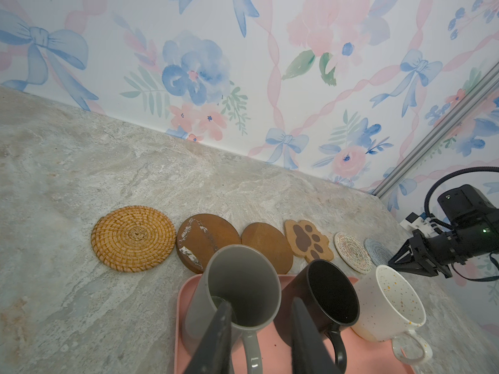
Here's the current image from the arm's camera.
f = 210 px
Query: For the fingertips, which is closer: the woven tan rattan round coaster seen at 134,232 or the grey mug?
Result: grey mug
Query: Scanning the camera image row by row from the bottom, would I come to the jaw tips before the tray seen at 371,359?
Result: No.
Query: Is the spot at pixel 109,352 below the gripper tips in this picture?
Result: Yes.
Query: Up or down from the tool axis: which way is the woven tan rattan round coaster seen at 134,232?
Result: down
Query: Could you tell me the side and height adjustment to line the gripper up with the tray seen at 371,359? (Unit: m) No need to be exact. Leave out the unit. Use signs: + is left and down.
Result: -0.19, +0.29
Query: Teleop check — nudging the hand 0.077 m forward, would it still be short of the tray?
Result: Yes.
